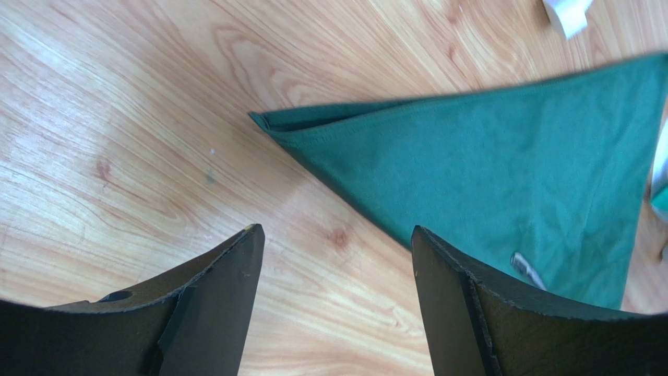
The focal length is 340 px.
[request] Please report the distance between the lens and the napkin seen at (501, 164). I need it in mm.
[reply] 274 mm
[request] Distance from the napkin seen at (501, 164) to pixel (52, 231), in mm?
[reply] 289 mm
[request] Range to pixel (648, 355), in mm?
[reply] 39 mm
